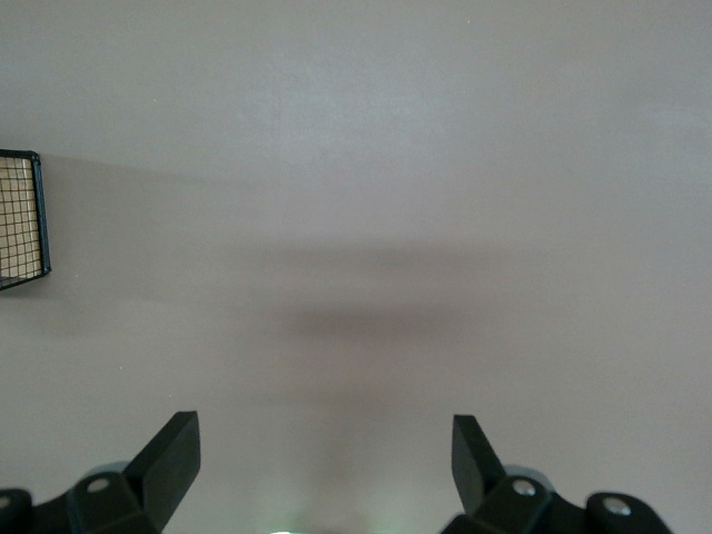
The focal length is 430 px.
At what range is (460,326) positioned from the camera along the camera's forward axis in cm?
58.9

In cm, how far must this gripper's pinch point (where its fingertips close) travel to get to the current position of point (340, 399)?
46.2

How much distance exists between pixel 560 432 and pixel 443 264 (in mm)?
310

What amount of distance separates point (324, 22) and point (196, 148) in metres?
0.218

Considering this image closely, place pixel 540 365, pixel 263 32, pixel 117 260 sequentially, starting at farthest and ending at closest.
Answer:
pixel 540 365
pixel 117 260
pixel 263 32

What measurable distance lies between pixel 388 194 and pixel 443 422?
1.094 feet

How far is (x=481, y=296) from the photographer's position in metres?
0.581

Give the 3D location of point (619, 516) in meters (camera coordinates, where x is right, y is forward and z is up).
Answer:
(0.056, 0.093, -0.054)

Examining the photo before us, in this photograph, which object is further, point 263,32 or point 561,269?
point 561,269

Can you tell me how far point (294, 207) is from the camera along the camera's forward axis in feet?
1.815

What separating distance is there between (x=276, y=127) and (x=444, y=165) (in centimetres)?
21.6

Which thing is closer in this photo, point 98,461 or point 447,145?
point 447,145

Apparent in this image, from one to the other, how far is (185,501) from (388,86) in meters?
0.653

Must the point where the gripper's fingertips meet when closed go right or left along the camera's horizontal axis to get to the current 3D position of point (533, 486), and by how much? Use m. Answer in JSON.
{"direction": "right", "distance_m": 0.053}

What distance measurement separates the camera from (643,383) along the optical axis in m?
0.611

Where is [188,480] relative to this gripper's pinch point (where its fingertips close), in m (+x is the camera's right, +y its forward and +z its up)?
(-0.046, -0.022, -0.011)

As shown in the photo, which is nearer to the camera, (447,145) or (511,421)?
(447,145)

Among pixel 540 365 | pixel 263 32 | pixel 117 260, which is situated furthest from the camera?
pixel 540 365

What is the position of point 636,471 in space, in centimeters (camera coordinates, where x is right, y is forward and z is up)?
(41.7, 63.9, -30.4)

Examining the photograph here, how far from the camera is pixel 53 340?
0.584m

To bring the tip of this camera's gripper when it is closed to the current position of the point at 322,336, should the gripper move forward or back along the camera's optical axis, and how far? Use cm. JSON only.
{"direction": "forward", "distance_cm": 42.5}

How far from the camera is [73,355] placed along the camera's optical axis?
58.9 cm

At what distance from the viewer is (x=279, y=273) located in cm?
57.0

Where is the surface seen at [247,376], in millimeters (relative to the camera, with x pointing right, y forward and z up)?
(-155, 599, -150)

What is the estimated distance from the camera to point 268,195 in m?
0.550

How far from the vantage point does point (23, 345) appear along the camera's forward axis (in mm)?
584

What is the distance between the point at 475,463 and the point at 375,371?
491 millimetres
